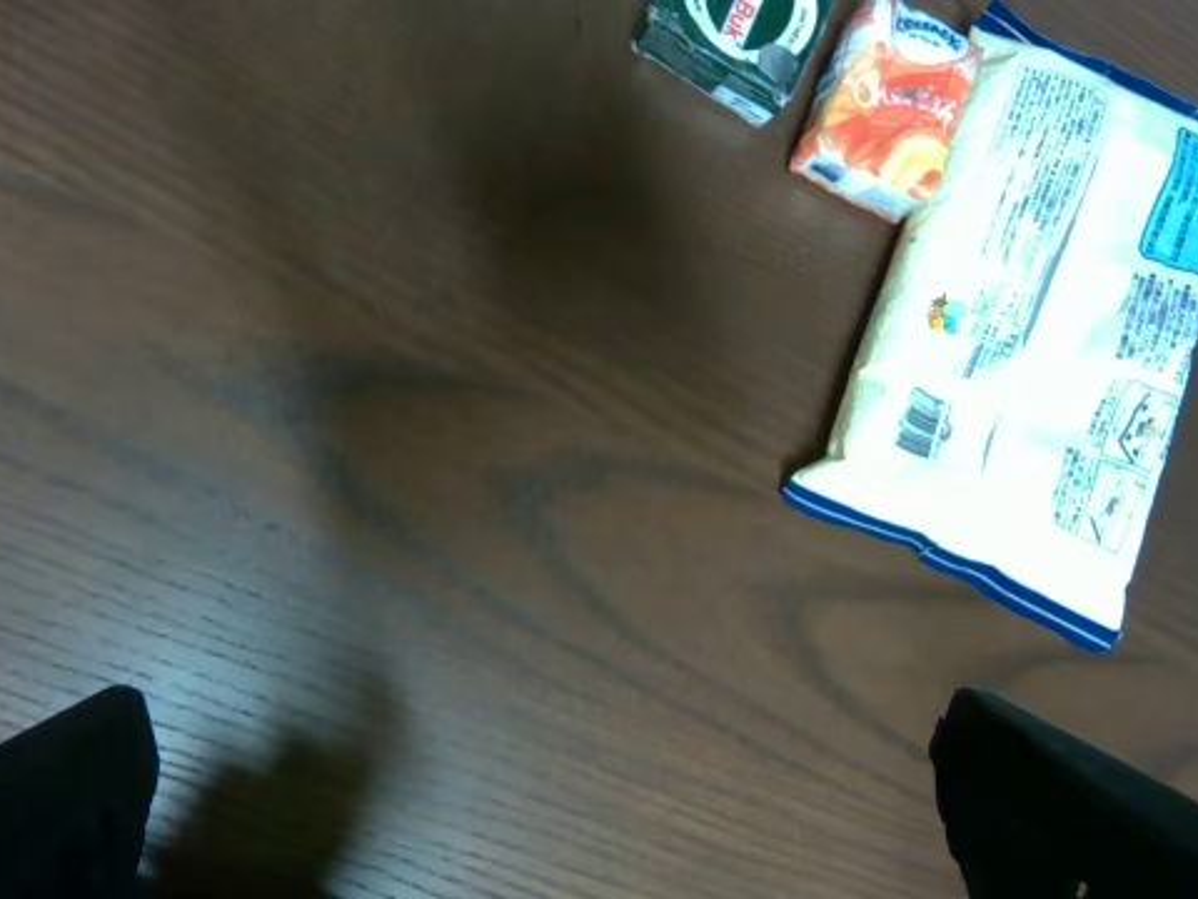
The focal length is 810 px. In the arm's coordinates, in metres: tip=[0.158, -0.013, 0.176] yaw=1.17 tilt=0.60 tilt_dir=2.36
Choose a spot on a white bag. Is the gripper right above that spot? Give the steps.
White bag: at (1007, 423)
Where the gripper would land: (396, 599)
Gap right in the picture ≈ 0.216 m
Gap up in the picture ≈ 0.065 m
Picture right, in the arm's axes = (cos(yaw), sin(yaw)) = (cos(1.17), sin(1.17)) = (0.390, 0.921)
Picture up, in the arm's axes = (-sin(yaw), cos(yaw)) = (-0.921, 0.390)
Move = gap right × picture right + gap up × picture up = 0.216 × (0.390, 0.921) + 0.065 × (-0.921, 0.390) = (0.024, 0.224) m
New position = tip + move = (0.158, -0.013) + (0.024, 0.224) = (0.182, 0.211) m
Length of the move = √(0.024² + 0.224²) = 0.225 m
Lined up (within 0.02 m)? 0.225 ≥ 0.02, so no
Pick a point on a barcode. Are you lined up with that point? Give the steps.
Barcode: at (922, 423)
Where the gripper would land: (396, 599)
Gap right in the picture ≈ 0.186 m
Gap up in the picture ≈ 0.064 m
Picture right, in the arm's axes = (cos(yaw), sin(yaw)) = (cos(1.17), sin(1.17)) = (0.390, 0.921)
Picture up, in the arm's axes = (-sin(yaw), cos(yaw)) = (-0.921, 0.390)
Move = gap right × picture right + gap up × picture up = 0.186 × (0.390, 0.921) + 0.064 × (-0.921, 0.390) = (0.014, 0.196) m
New position = tip + move = (0.158, -0.013) + (0.014, 0.196) = (0.172, 0.183) m
Length of the move = √(0.014² + 0.196²) = 0.196 m
Lined up (within 0.02 m)? 0.196 ≥ 0.02, so no
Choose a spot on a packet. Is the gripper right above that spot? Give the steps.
Packet: at (894, 86)
Where the gripper would land: (396, 599)
Gap right in the picture ≈ 0.175 m
Gap up in the picture ≈ 0.190 m
Picture right, in the arm's axes = (cos(yaw), sin(yaw)) = (cos(1.17), sin(1.17)) = (0.390, 0.921)
Picture up, in the arm's axes = (-sin(yaw), cos(yaw)) = (-0.921, 0.390)
Move = gap right × picture right + gap up × picture up = 0.175 × (0.390, 0.921) + 0.190 × (-0.921, 0.390) = (-0.107, 0.235) m
New position = tip + move = (0.158, -0.013) + (-0.107, 0.235) = (0.051, 0.222) m
Length of the move = √((-0.107)² + 0.235²) = 0.258 m
Lined up (within 0.02 m)? 0.258 ≥ 0.02, so no
